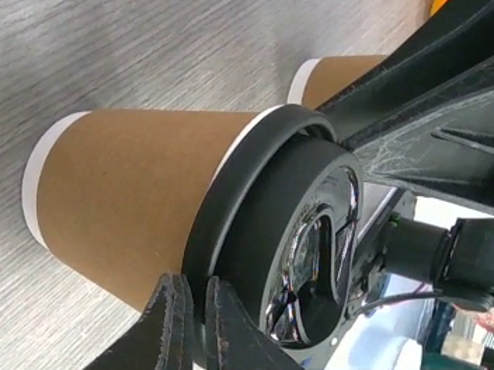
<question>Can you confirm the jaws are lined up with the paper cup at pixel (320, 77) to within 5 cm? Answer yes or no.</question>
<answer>no</answer>
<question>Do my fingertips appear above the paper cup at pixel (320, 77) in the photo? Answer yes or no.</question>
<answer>No.</answer>
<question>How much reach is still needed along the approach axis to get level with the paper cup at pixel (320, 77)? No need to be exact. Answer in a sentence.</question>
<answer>The gripper's remaining advance to be level with the paper cup at pixel (320, 77) is 8 in.</answer>
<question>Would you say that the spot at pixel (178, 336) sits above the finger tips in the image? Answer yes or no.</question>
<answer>No.</answer>
